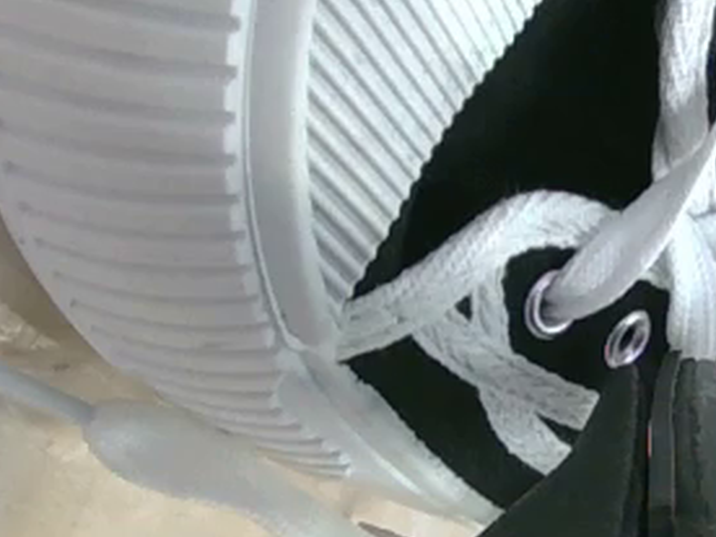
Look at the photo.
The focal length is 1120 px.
how far between the surface at (203, 188) and the surface at (333, 50)
Measure in cm. Answer: 1.7
how far between the surface at (473, 146) and the surface at (216, 128)
Measure in cm. Answer: 3.2
how far between the surface at (294, 94) and the surface at (167, 177)
Measure in cm. Answer: 1.4
Tell me the distance from the viewpoint to the surface at (203, 188). Measure in cm. Answer: 10.9
How far away from the viewer does the surface at (247, 263) sit, in cm? Answer: 11.5
How much distance separates the camera from the surface at (473, 146), in cm? Answer: 12.6
Estimate depth: the surface at (294, 94). Measure in cm. Answer: 10.5
Depth to the surface at (216, 128), please. Measure in cm. Answer: 10.5
